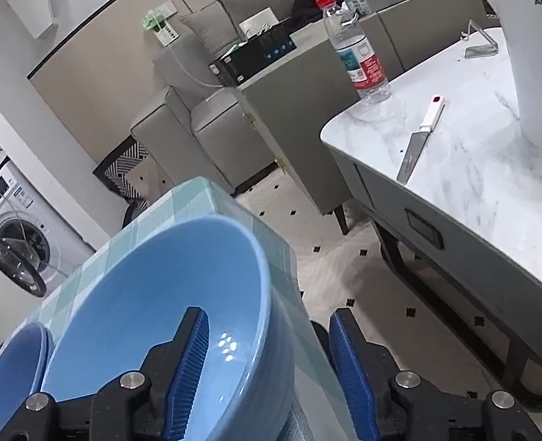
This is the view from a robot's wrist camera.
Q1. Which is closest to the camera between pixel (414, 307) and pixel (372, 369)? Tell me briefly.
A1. Pixel (372, 369) is closer.

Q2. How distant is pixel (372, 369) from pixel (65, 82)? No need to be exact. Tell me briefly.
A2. Just about 220 centimetres.

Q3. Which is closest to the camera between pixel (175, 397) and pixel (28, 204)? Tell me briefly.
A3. That's pixel (175, 397).

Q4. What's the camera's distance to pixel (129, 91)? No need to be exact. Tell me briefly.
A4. Roughly 177 centimetres.

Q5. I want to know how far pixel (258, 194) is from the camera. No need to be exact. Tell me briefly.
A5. I'd estimate 137 centimetres.

